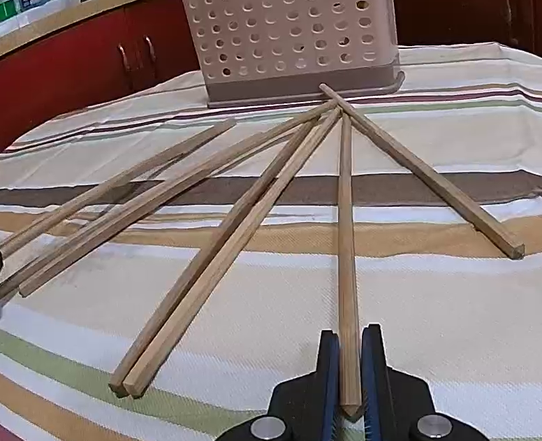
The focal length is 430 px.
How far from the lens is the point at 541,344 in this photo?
0.109 meters

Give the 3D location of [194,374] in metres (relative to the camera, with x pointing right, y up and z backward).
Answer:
(-0.028, -0.052, -0.140)

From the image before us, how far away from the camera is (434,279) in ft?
0.484

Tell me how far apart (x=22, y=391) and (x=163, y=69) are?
3.034 ft

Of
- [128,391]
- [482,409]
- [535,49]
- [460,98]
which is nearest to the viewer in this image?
[482,409]

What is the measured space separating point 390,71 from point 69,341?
0.997 feet

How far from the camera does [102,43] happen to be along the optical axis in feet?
2.791

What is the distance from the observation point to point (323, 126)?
0.938 ft

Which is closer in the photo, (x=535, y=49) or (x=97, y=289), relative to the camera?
(x=97, y=289)

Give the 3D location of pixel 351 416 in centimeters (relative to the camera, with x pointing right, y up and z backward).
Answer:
(2.1, -5.4, -10.9)

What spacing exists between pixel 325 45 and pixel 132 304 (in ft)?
0.840

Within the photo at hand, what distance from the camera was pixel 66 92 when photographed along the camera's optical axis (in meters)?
0.842

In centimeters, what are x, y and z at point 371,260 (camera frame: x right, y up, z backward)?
(4.0, -1.6, -16.6)

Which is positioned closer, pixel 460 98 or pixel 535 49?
pixel 460 98

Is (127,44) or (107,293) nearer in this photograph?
(107,293)

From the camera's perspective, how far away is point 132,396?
0.137 m

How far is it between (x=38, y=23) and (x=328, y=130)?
79.9 cm

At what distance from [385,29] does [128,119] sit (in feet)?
0.996

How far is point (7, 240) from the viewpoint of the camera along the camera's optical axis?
27.7cm

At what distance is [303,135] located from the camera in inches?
11.41

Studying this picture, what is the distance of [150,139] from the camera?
37.8cm

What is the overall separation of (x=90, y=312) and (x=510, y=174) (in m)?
0.213

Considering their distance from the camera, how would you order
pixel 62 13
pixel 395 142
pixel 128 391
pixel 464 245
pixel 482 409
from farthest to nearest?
1. pixel 62 13
2. pixel 395 142
3. pixel 464 245
4. pixel 128 391
5. pixel 482 409
